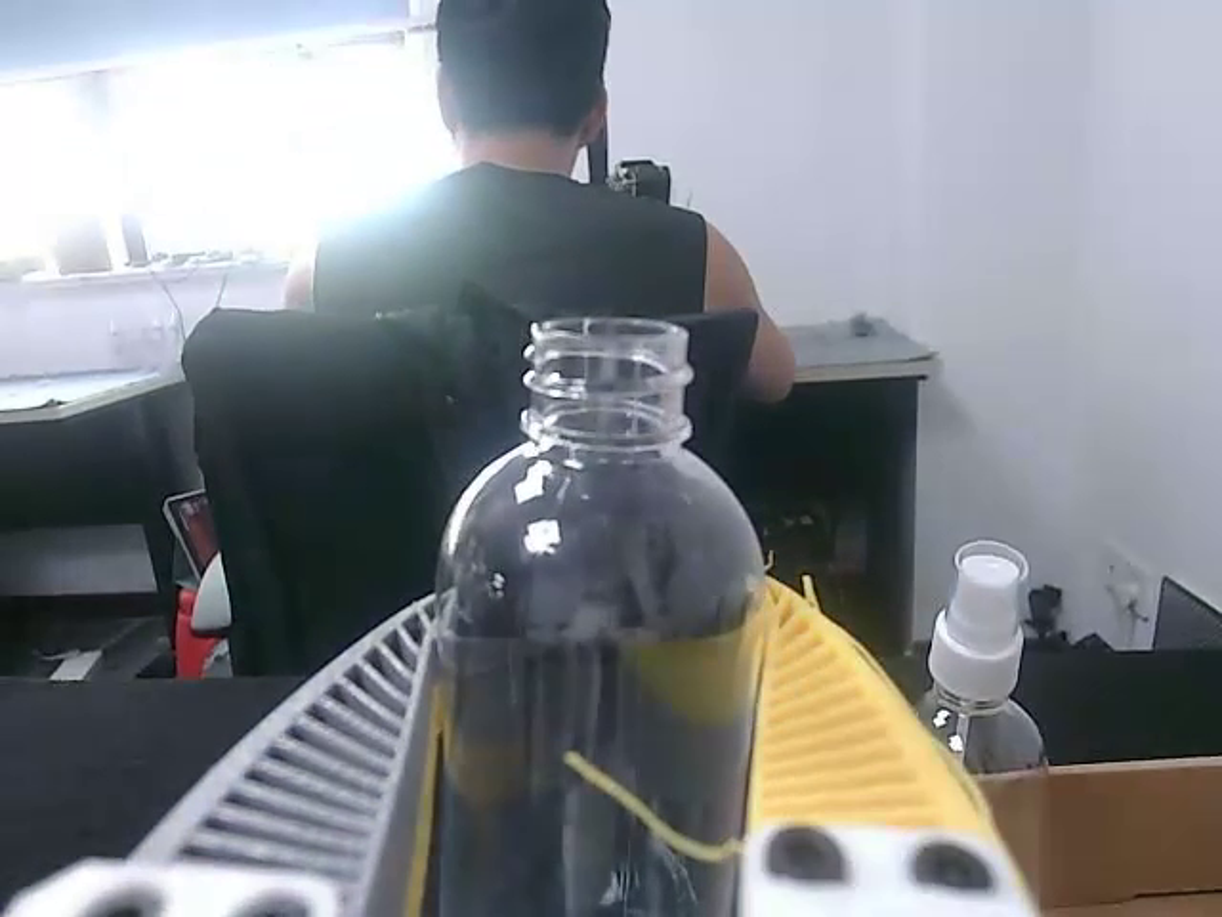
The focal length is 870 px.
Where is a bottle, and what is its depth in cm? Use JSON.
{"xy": [600, 572], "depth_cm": 10.0}
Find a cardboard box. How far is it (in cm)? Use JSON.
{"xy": [1114, 839], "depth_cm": 28.2}
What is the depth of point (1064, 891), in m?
0.283
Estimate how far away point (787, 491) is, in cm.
165.8
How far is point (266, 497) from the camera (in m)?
0.679
